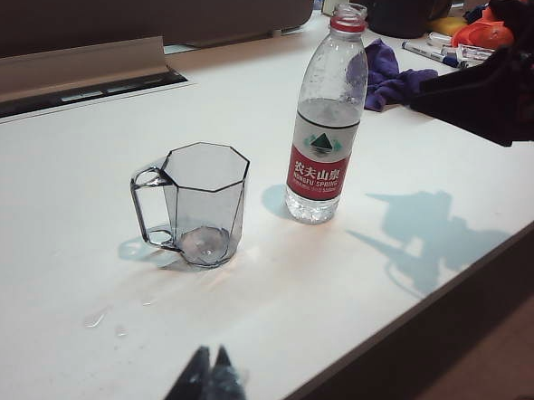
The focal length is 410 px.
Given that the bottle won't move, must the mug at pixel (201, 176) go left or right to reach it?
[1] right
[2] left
1
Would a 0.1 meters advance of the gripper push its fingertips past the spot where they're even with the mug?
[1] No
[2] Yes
1
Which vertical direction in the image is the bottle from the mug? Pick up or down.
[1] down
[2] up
2
